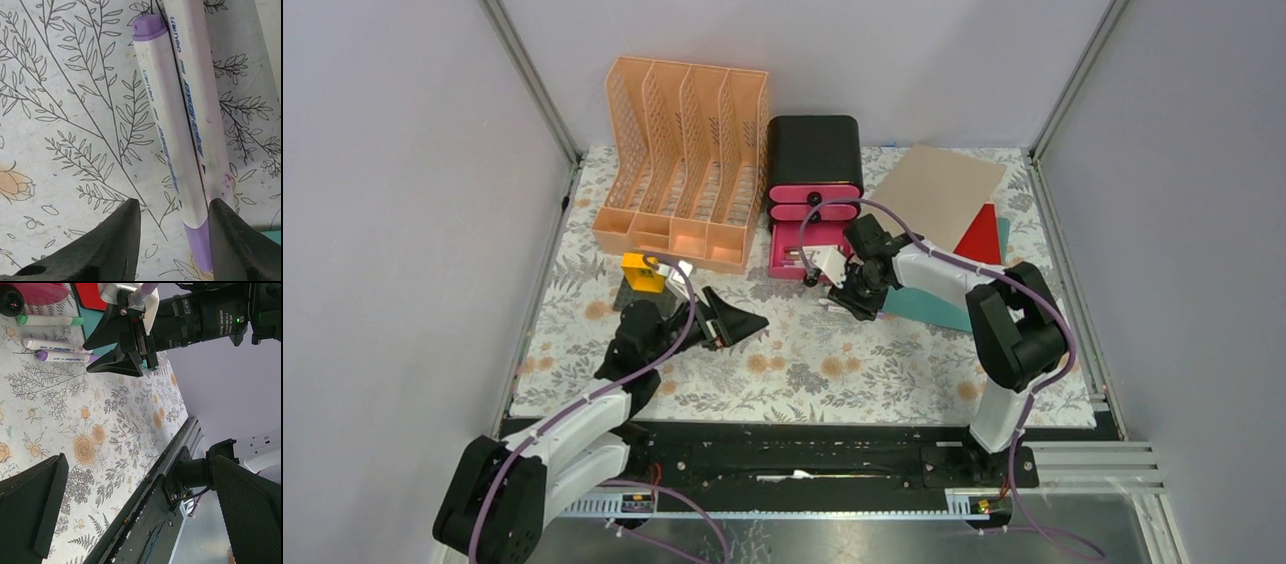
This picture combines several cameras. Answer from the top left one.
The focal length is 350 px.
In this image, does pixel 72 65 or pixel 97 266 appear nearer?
pixel 97 266

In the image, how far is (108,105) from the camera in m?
0.145

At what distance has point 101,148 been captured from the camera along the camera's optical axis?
0.506 ft

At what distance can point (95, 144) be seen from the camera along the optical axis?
0.503 feet

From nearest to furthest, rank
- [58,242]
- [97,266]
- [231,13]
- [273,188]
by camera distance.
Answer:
[97,266]
[231,13]
[273,188]
[58,242]

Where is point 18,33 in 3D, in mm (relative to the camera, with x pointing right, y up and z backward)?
(-44, 39, -135)

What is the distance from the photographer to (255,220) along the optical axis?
168 millimetres

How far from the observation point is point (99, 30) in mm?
133

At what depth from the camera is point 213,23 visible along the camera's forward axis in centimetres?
12.9

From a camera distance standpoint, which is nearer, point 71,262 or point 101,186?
point 71,262

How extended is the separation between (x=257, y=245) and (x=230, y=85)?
0.071 meters

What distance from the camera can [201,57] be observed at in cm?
12.5

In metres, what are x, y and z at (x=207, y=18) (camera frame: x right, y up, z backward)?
(0.025, 0.045, -0.128)

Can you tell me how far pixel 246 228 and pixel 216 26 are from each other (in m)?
0.074

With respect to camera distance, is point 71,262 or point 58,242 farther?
point 58,242

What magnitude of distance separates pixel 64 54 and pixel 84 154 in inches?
1.69

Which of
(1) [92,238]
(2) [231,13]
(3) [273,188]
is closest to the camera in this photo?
(1) [92,238]

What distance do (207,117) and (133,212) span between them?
45mm

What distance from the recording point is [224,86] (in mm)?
139

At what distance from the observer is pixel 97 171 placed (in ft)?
0.523

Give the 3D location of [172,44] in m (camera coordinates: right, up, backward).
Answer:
(0.012, 0.035, -0.131)

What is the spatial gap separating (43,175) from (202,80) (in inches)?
3.30

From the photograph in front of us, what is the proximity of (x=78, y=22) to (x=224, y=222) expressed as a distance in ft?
0.288
